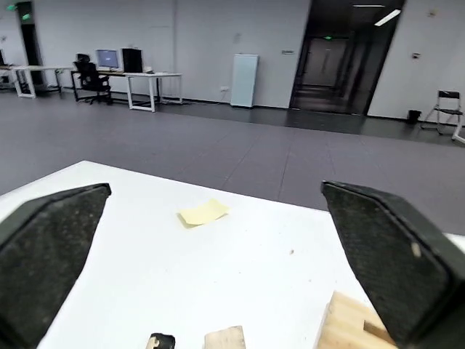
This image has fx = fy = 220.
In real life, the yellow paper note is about 9 cm long.
